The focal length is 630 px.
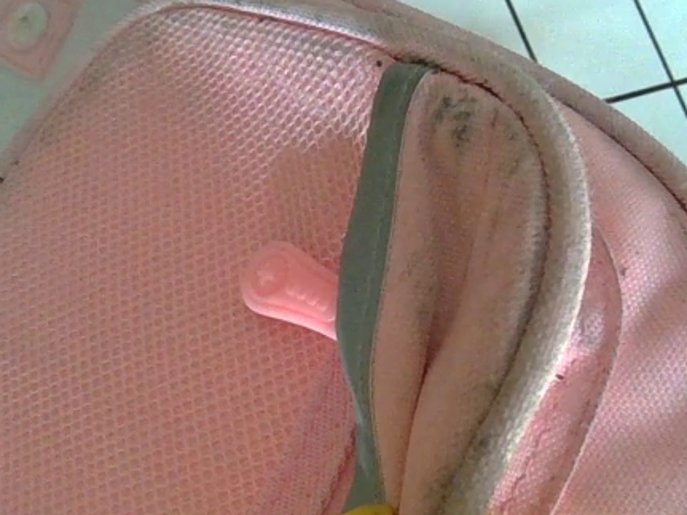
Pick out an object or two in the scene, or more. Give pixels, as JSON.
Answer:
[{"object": "bag", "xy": [107, 386]}]

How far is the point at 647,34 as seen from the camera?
41.3 cm

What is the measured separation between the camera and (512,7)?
38.6 centimetres

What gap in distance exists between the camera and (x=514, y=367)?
0.07 m

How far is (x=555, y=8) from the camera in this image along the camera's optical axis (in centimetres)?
39.5

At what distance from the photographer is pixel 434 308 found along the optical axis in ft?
0.31

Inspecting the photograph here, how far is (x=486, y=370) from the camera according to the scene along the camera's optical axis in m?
0.08

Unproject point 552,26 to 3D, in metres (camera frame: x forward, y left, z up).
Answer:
(0.391, -0.129, 0.142)

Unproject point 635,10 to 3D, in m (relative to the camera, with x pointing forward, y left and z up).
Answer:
(0.415, -0.193, 0.163)

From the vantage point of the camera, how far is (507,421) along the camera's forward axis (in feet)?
0.24

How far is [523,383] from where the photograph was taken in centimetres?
7.4
